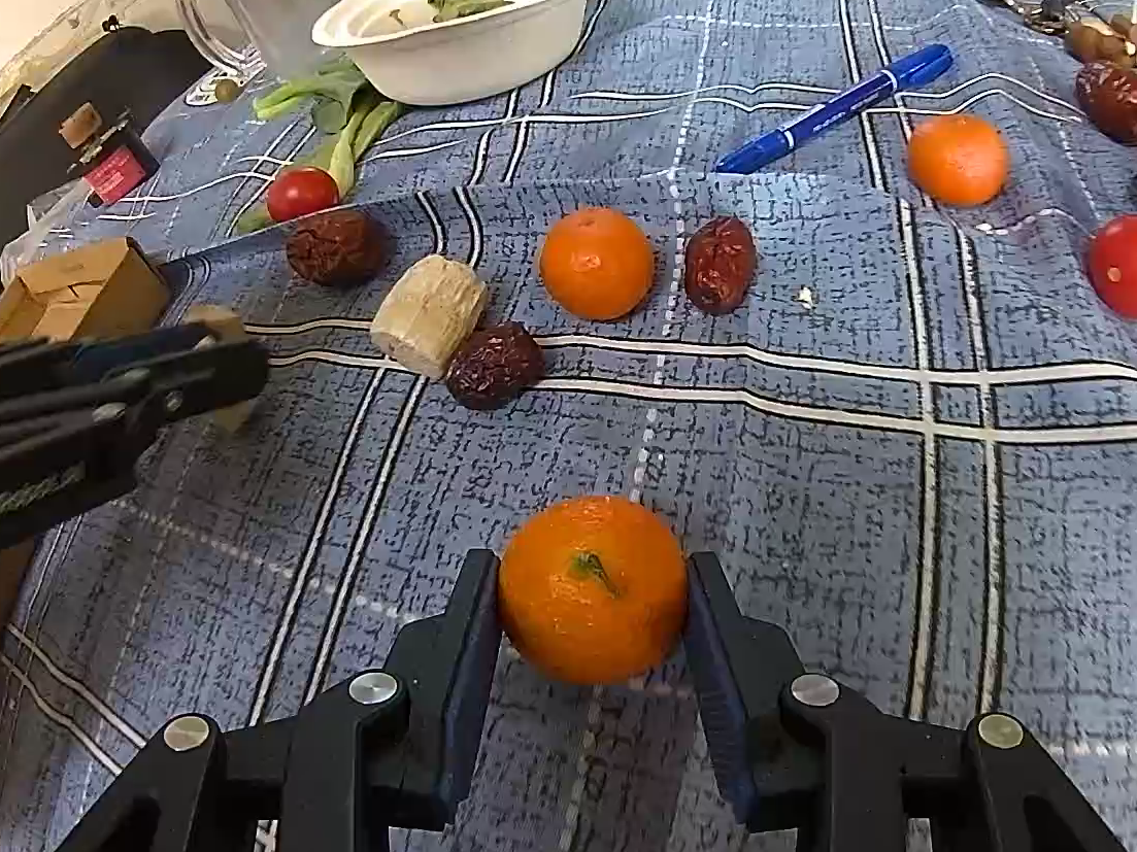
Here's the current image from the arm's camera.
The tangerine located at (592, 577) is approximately 3.3 cm in width.
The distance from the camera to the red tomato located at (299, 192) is 23.8 cm.
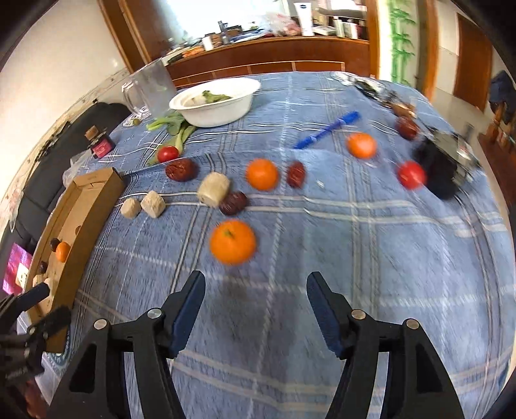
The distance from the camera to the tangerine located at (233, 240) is 14.3 cm.
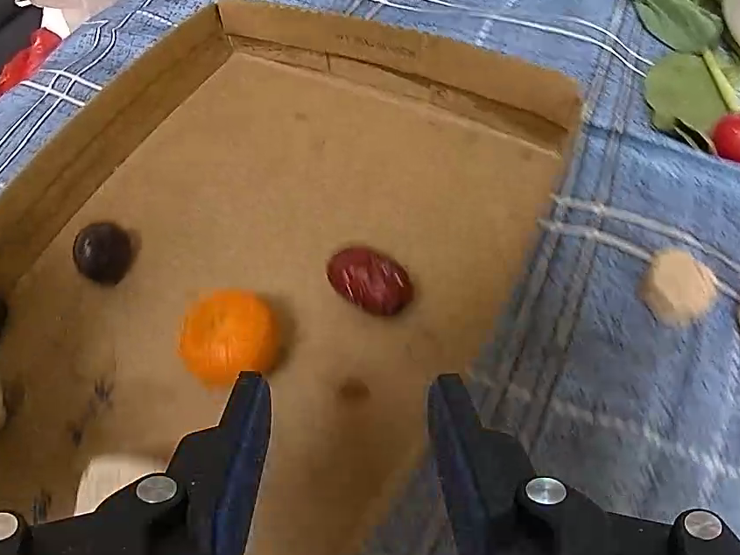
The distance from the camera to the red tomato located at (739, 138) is 19.1 cm.
